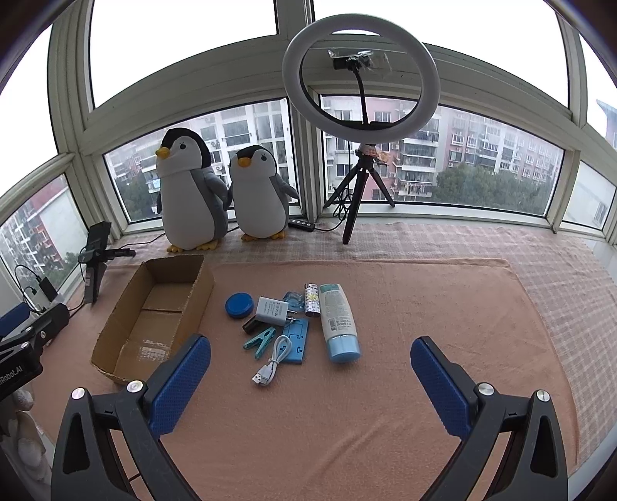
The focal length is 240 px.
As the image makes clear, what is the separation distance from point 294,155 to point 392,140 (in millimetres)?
250

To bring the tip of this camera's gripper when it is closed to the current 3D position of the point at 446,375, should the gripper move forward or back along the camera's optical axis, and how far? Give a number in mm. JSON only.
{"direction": "back", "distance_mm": 57}

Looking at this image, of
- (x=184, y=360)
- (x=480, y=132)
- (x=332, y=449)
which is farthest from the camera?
(x=480, y=132)

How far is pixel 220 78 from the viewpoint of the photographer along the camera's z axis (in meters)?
0.355

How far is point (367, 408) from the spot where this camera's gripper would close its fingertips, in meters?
0.204

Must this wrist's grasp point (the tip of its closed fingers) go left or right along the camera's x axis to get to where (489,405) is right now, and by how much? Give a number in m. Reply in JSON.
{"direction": "right", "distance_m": 0.058}

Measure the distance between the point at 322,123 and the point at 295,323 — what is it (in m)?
0.355

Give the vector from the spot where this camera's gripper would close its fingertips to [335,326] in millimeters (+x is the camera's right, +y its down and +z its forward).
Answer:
(35, 46, 196)

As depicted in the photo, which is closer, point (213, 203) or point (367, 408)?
point (367, 408)

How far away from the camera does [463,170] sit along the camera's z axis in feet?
1.715

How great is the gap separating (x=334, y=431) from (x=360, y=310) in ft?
0.644

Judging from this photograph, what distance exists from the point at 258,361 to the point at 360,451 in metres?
0.189

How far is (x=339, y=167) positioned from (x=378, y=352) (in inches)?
17.29

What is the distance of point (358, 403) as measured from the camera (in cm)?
26.4

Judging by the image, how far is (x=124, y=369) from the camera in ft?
0.960

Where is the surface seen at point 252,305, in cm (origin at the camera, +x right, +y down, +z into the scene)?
(-9.7, 6.3, 39.3)

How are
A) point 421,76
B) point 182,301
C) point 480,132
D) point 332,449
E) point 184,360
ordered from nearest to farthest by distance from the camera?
1. point 184,360
2. point 332,449
3. point 421,76
4. point 182,301
5. point 480,132

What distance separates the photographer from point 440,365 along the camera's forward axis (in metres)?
0.079

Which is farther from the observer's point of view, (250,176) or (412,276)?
(250,176)

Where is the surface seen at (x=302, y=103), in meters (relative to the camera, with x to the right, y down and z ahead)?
(-0.013, -0.291, 0.350)

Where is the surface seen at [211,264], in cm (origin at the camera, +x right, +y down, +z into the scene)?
(-21.8, -0.8, 50.0)

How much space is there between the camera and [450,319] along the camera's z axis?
34.1 centimetres

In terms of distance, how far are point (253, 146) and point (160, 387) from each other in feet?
1.618

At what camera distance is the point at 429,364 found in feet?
0.282

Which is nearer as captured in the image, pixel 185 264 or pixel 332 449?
pixel 332 449

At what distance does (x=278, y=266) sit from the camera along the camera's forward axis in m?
0.472

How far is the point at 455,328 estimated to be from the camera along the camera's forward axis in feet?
1.071
